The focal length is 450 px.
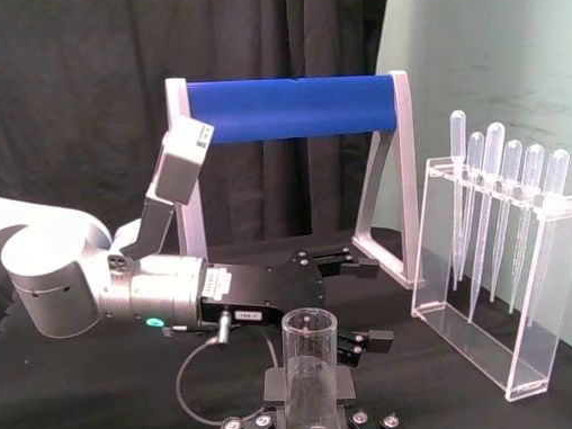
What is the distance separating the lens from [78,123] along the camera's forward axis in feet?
3.730

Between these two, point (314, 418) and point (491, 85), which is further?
point (491, 85)

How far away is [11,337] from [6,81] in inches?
33.03

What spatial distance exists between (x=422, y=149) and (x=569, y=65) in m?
0.466

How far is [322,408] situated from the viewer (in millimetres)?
142

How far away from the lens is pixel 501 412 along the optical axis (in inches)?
15.16

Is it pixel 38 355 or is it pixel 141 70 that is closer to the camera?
pixel 38 355

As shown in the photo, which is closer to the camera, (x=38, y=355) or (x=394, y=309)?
(x=38, y=355)

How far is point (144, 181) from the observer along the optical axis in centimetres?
119.9

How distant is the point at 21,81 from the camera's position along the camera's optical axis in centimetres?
109.7

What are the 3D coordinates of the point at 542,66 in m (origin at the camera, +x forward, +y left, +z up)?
(0.796, -0.457, 0.263)

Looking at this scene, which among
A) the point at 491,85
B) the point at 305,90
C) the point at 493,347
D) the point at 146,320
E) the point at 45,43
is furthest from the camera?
the point at 45,43

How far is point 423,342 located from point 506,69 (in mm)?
647

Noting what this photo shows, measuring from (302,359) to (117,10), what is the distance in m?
1.136

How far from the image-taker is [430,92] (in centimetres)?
112.8

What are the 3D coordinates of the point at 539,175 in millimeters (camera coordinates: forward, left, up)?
(376, -215, 33)

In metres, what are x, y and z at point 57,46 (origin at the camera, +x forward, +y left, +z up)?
(1.076, 0.556, 0.409)

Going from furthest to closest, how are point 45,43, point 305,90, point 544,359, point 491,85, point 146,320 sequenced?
1. point 45,43
2. point 491,85
3. point 305,90
4. point 544,359
5. point 146,320

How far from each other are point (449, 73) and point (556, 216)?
0.797 meters

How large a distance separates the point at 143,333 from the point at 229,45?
0.774m

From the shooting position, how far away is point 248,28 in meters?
1.021

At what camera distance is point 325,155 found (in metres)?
0.896

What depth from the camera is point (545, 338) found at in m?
0.390
